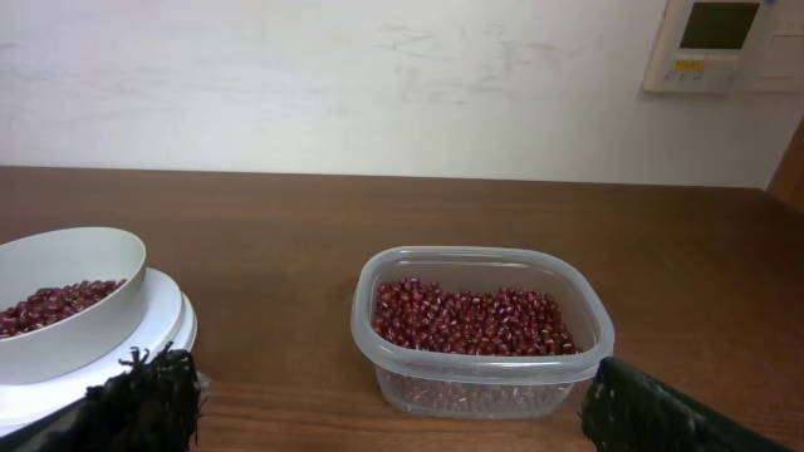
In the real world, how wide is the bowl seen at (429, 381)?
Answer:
157 millimetres
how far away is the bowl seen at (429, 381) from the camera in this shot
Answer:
240 millimetres
